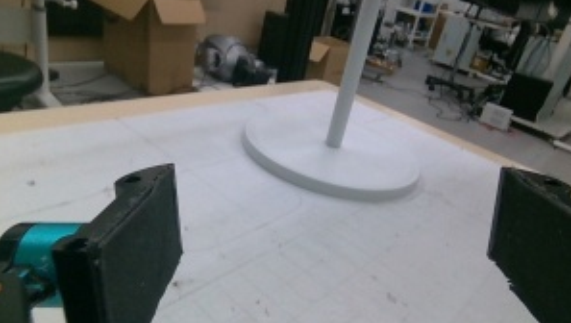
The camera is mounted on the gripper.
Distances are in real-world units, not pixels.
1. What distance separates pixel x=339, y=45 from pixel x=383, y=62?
1.19 meters
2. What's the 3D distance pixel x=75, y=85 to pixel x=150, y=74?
0.42 meters
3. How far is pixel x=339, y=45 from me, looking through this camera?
2.88 meters
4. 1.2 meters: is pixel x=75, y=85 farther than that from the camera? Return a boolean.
True
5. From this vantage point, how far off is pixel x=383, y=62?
3.92 meters
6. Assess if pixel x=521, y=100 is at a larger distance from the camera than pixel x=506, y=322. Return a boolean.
True
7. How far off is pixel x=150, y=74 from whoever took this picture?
2.27 meters
